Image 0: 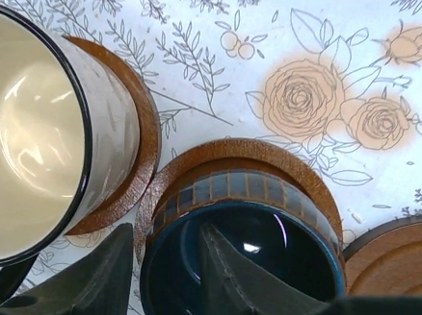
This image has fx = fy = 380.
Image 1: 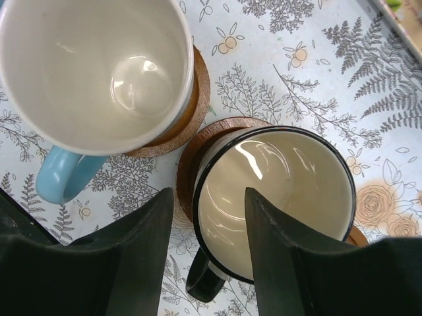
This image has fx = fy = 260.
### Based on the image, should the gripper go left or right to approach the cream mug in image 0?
left

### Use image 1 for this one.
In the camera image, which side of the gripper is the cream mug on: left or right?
right

